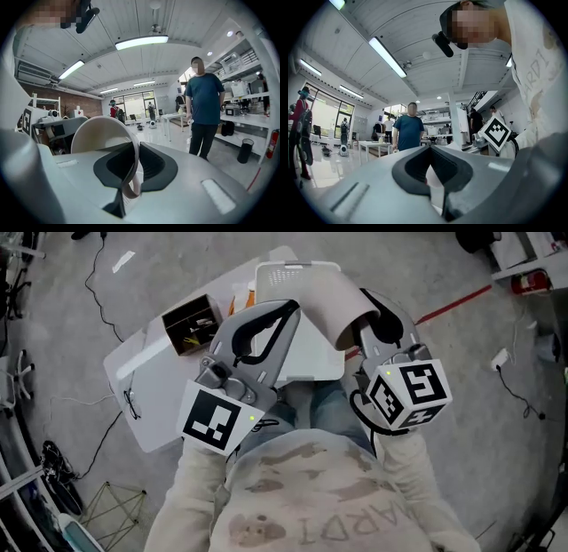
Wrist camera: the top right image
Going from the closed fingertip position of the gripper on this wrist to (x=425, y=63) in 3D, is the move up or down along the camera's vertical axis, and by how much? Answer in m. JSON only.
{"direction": "up", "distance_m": 1.434}

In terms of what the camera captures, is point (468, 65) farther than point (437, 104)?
No

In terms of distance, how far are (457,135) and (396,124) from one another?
1829 millimetres

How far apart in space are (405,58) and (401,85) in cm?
116.4

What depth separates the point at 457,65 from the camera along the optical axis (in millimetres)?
1615

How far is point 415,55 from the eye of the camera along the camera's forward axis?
4.398ft

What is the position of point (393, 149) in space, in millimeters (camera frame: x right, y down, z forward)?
(-592, 620, 942)

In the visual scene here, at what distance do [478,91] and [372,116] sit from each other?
6.42 meters

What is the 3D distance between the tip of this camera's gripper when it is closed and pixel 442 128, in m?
2.08

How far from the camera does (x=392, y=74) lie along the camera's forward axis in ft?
6.00

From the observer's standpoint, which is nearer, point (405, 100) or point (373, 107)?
point (405, 100)

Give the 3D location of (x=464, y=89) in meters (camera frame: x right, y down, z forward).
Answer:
(1.478, -0.942, 2.465)

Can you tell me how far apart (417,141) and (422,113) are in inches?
60.74

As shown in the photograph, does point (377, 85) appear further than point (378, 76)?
Yes

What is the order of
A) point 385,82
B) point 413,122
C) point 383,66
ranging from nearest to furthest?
point 413,122
point 383,66
point 385,82

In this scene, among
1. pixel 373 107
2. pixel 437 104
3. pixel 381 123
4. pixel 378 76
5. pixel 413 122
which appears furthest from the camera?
pixel 437 104

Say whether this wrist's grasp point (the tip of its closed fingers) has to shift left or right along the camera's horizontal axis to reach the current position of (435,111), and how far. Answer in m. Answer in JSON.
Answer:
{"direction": "right", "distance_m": 0.197}

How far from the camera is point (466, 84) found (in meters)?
2.38

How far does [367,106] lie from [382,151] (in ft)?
10.70

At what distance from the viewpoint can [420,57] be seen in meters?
1.40

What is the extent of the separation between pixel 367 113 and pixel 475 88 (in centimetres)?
634.2

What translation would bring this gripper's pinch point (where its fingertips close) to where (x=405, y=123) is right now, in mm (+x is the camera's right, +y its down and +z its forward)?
(-428, 157, 1042)

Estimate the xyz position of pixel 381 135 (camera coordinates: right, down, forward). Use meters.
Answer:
(-3.174, 1.518, 3.759)

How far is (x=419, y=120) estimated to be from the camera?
1360mm

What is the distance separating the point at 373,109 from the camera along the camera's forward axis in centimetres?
387.4

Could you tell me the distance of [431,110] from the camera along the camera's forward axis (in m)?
2.14

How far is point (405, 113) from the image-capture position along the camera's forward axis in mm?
2395
